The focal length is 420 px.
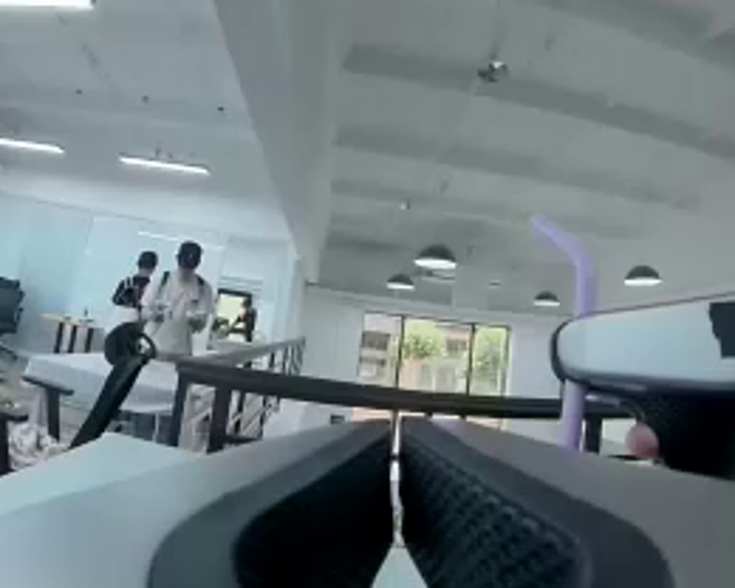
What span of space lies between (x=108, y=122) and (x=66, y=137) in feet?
2.73

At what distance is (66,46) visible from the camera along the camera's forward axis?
3626mm

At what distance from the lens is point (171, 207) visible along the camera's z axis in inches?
222.64

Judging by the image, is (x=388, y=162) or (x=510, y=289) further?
(x=510, y=289)

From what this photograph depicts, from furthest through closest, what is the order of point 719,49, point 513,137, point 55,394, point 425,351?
point 425,351, point 513,137, point 719,49, point 55,394

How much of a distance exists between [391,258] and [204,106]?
11.672 feet

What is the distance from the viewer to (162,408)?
211.0cm

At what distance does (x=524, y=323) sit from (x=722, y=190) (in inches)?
142.24

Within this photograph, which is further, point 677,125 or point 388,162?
point 388,162

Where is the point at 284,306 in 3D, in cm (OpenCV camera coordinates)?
(-118.2, 19.2, 603.9)

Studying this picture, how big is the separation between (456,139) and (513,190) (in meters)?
1.40

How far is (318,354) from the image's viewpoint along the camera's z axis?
641.6 centimetres

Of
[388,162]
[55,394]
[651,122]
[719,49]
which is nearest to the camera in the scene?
[55,394]

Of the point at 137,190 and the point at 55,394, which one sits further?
the point at 137,190

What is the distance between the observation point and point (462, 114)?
407.4 centimetres

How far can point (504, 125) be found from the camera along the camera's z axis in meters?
4.40

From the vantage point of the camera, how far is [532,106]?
3.77 metres

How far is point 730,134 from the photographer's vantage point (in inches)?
146.29

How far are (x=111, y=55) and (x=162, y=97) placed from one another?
91.7 centimetres

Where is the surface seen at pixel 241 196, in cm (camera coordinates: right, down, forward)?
(-179.9, -135.2, 581.7)

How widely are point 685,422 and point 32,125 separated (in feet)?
24.89

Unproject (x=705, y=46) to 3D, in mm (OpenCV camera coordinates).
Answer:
(2692, -1875, 2423)

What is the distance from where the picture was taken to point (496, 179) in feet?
18.13
